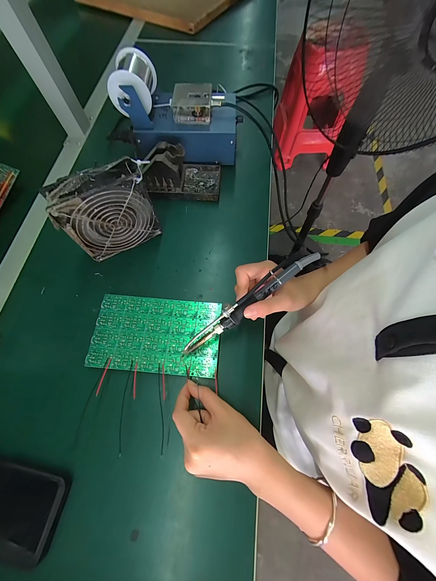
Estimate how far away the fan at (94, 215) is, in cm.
33.7
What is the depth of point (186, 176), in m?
0.37
